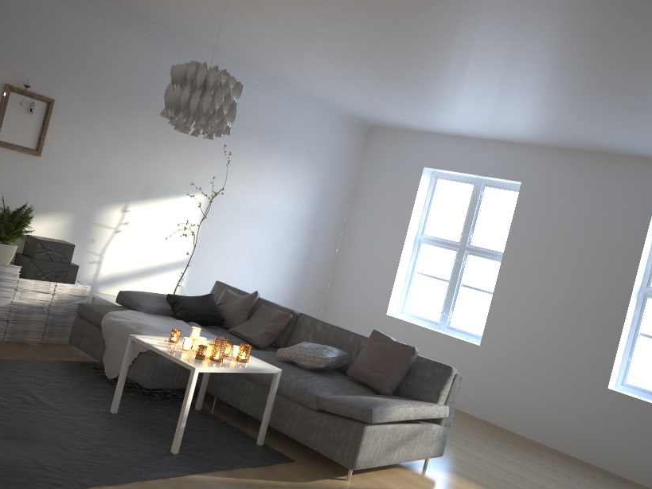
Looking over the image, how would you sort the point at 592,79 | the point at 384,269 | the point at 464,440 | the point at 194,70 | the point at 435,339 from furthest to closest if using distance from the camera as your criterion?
the point at 384,269 → the point at 435,339 → the point at 464,440 → the point at 592,79 → the point at 194,70

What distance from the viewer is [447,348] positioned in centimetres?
740

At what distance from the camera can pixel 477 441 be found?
6086 mm

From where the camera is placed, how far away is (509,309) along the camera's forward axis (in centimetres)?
702

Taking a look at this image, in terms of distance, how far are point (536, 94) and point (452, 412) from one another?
2388mm

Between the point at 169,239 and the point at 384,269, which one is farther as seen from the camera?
the point at 384,269

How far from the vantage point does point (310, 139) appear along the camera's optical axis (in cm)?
784

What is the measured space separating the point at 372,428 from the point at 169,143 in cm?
347

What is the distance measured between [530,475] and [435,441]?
3.55 feet

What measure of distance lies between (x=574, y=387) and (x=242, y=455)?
358cm

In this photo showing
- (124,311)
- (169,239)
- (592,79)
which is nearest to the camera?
(592,79)

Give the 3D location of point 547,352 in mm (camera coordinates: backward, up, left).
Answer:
(-6717, -1025, -2104)

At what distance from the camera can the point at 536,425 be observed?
6.68 m

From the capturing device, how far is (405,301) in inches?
318

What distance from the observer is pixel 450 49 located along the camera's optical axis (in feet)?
15.1

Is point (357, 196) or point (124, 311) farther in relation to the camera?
point (357, 196)

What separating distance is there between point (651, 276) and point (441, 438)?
284cm

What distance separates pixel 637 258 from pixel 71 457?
5.00m

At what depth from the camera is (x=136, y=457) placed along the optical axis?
3807 millimetres

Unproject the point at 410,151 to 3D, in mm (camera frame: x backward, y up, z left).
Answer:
(-8076, 1064, -968)

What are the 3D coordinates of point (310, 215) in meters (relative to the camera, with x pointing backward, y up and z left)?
(-8.09, 0.33, 0.17)

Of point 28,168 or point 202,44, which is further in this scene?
point 202,44

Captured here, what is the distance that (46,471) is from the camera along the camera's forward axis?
3355mm
